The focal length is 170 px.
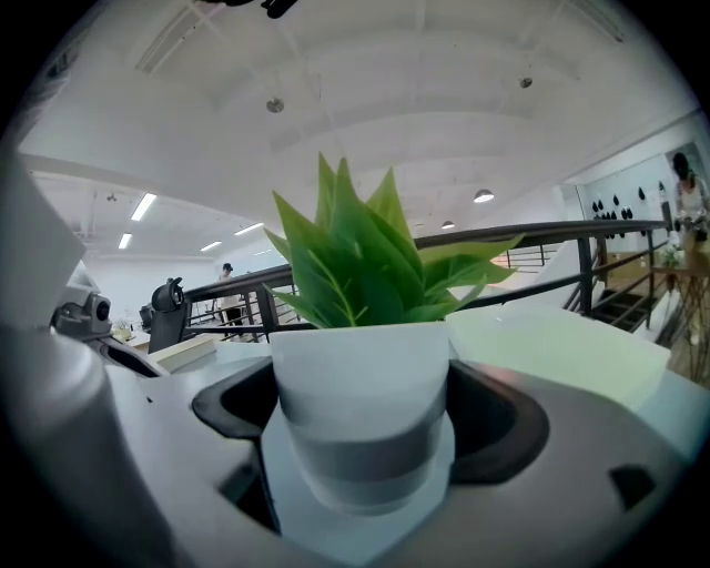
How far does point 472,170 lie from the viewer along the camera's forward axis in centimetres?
372.8

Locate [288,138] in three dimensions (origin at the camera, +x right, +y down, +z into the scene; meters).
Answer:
(-1.357, -2.700, 2.457)

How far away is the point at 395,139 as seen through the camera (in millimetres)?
2863

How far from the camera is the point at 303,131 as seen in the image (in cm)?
238.7

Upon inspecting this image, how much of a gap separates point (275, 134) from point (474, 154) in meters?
4.522

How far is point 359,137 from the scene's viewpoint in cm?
274.2

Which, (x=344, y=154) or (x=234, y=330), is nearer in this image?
(x=234, y=330)

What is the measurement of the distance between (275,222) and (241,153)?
4.658ft

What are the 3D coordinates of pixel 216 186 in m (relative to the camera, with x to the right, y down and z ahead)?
(-1.954, -1.274, 1.679)

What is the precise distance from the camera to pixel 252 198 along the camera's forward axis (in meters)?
2.380

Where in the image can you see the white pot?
(362, 411)

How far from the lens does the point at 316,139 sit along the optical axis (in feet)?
8.660

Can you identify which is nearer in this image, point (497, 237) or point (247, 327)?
point (497, 237)

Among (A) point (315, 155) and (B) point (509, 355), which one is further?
(A) point (315, 155)

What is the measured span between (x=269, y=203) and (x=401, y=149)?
308.5cm

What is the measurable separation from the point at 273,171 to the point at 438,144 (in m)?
3.640

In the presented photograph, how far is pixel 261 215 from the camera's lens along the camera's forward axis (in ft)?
8.707

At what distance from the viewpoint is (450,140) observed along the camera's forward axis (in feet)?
9.144
